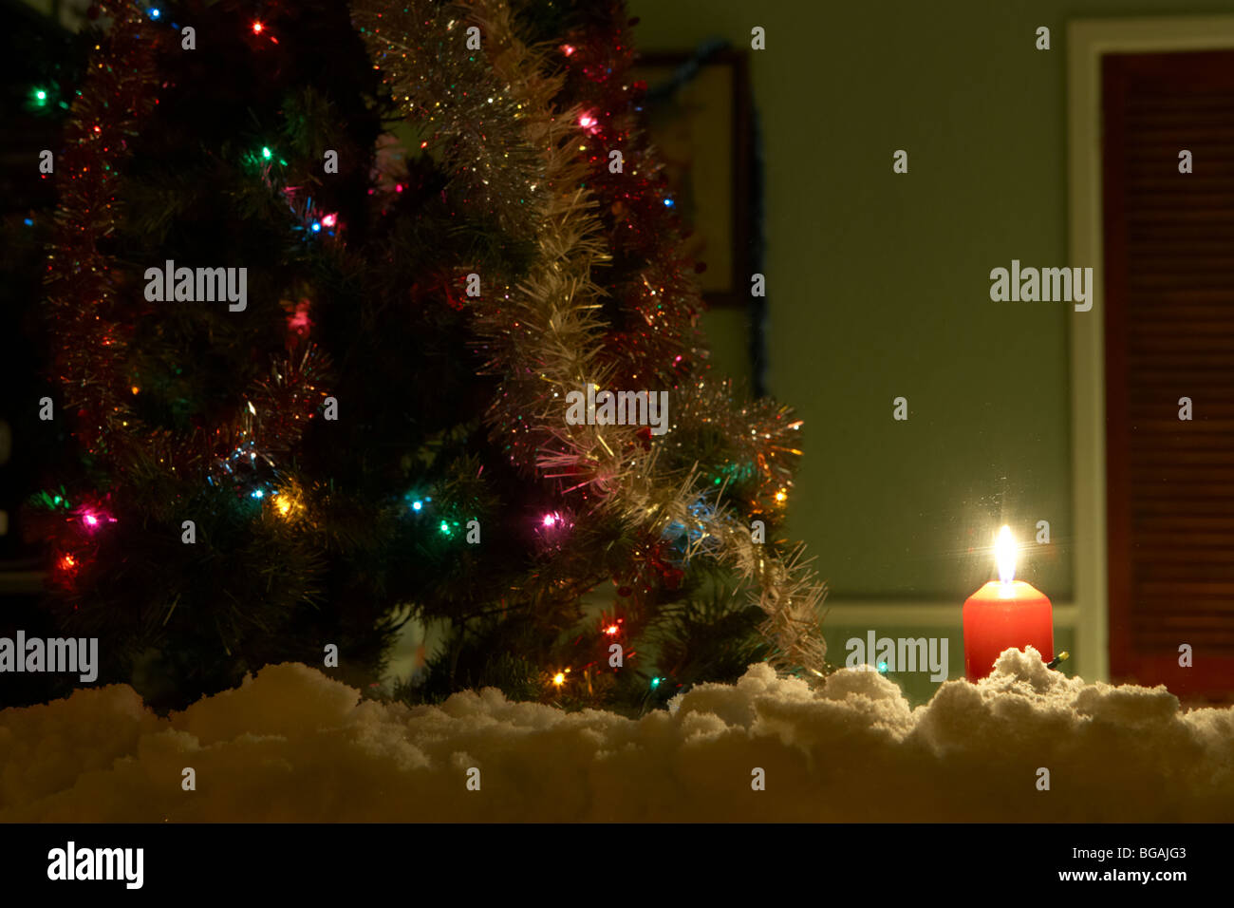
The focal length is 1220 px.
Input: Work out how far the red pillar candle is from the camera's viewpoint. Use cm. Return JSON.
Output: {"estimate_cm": 91.3}
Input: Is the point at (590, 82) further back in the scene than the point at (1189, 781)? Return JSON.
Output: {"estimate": true}
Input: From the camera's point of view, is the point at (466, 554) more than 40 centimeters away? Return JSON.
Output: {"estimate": true}
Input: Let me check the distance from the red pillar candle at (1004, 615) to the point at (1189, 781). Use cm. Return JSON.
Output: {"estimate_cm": 18.7}
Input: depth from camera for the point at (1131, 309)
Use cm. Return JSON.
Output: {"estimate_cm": 134.4}
